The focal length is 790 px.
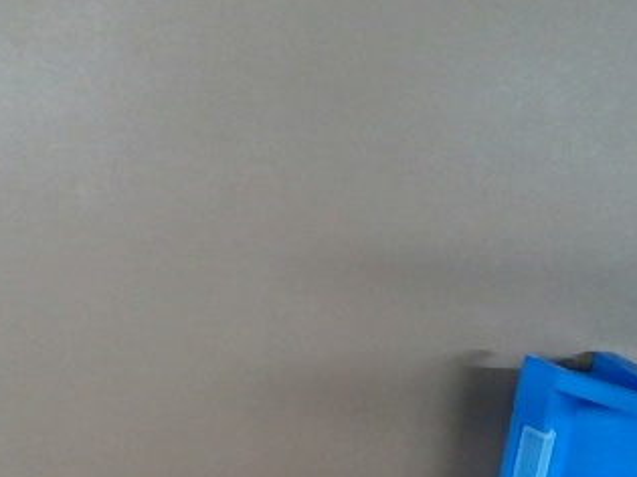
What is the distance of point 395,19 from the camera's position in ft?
1.944

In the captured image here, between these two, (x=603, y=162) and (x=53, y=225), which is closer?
(x=53, y=225)

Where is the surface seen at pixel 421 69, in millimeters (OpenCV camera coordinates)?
(70, -118, 599)

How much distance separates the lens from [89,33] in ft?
1.855

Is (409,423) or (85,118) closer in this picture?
(85,118)

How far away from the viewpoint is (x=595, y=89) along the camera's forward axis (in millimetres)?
617

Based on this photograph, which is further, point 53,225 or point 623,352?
point 623,352

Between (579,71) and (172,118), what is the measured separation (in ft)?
0.962

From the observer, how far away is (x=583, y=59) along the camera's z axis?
2.012 feet

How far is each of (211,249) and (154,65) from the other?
13.9 cm

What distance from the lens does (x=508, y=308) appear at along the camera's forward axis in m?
0.627

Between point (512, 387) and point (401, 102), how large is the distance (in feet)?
0.777

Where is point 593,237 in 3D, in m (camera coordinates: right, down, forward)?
(0.202, 0.002, 0.630)

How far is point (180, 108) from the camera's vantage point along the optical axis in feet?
1.901

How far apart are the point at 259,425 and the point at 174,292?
4.98 inches

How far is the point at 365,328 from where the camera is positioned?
0.615 m

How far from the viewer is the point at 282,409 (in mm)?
613

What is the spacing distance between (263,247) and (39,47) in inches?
8.60

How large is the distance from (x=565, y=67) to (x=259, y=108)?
8.64 inches

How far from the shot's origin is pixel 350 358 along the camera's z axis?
616 mm

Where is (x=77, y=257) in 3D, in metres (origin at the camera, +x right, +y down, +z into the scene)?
(-0.183, 0.014, 0.580)
